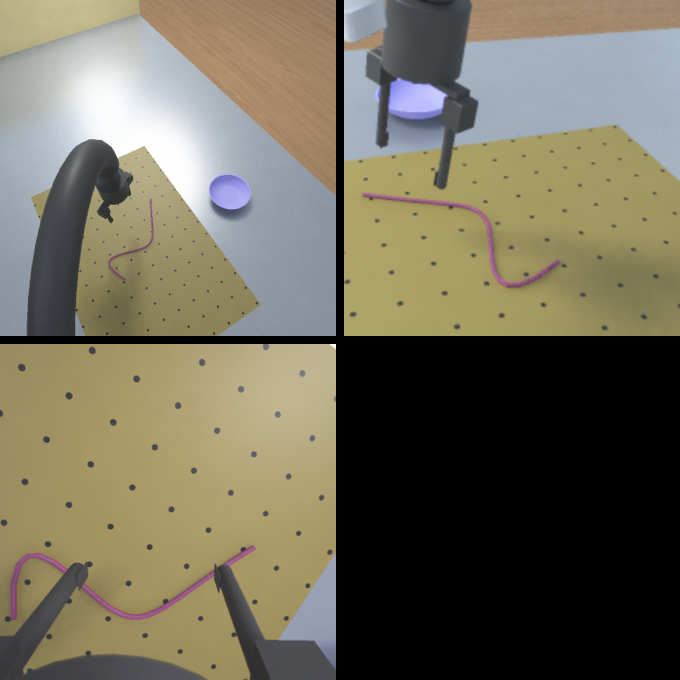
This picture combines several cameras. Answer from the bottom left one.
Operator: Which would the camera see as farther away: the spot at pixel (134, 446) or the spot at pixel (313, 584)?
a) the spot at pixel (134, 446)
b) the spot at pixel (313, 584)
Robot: b) the spot at pixel (313, 584)
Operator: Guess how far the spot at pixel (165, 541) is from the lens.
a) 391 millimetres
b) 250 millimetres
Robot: b) 250 millimetres
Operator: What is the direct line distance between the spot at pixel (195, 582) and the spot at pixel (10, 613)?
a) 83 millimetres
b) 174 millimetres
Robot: b) 174 millimetres
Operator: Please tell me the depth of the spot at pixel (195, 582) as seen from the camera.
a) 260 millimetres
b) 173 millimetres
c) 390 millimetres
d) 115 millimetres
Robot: a) 260 millimetres
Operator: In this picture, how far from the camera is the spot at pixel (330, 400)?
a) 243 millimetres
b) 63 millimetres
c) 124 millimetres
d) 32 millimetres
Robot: a) 243 millimetres
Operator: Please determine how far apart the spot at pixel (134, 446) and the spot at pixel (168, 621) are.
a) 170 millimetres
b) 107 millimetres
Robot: a) 170 millimetres
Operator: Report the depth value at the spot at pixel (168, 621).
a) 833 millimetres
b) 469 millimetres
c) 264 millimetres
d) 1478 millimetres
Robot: c) 264 millimetres
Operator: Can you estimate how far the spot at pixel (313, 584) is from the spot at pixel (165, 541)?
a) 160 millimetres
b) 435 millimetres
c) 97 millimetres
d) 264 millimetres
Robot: a) 160 millimetres
